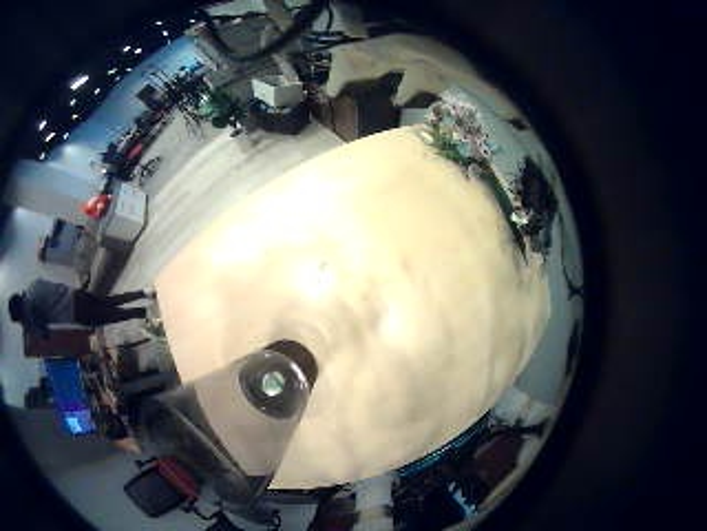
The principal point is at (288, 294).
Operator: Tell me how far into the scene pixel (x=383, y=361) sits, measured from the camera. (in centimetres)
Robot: The camera is 25.8 centimeters from pixel (x=383, y=361).
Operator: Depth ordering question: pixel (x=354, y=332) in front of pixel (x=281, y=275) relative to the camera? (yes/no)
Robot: Yes.
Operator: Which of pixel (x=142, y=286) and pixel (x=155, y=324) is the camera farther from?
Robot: I'd go with pixel (x=142, y=286).
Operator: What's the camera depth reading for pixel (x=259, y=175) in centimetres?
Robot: Around 122.6 centimeters.
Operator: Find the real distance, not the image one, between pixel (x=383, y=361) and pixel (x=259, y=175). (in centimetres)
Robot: Straight line: 155.5 centimeters.
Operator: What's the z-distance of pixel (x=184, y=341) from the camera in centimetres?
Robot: Pixel (x=184, y=341) sits about 39.5 centimeters away.
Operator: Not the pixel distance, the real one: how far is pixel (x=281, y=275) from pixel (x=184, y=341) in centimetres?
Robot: Around 32.3 centimeters.
